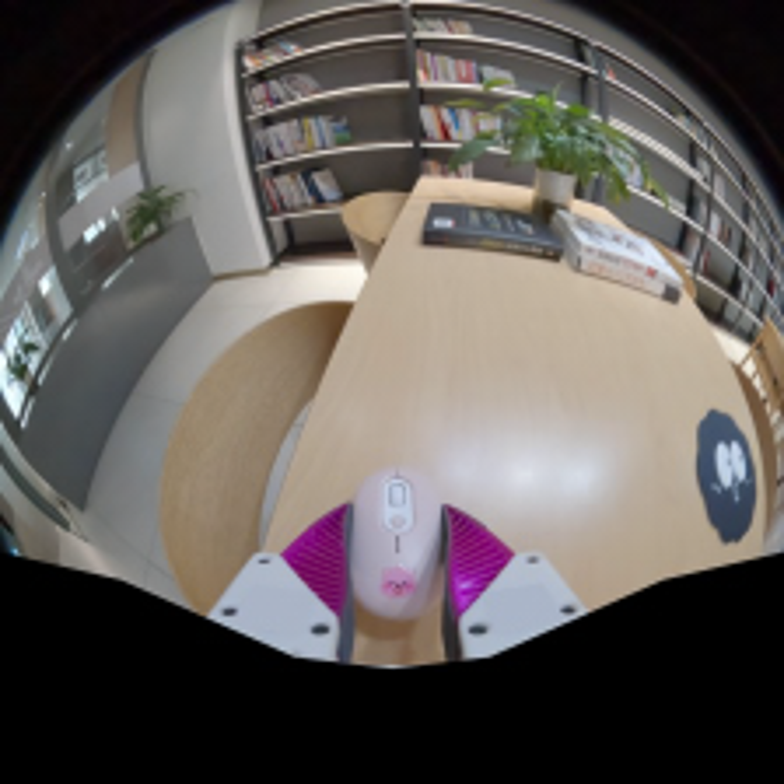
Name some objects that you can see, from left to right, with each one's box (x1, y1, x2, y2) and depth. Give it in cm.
- wooden chair: [161, 301, 350, 616]; 35.7 cm
- wooden chair: [343, 192, 410, 273]; 79.5 cm
- black book: [424, 203, 564, 259]; 46.9 cm
- white book: [553, 210, 682, 290]; 38.9 cm

